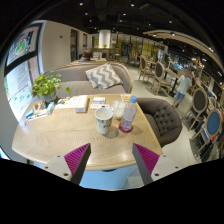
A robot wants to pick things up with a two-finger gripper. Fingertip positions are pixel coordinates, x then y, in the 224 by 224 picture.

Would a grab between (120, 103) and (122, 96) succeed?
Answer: No

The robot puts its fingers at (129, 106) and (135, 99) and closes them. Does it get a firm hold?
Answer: Yes

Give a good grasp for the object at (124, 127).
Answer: [[125, 100], [138, 106]]

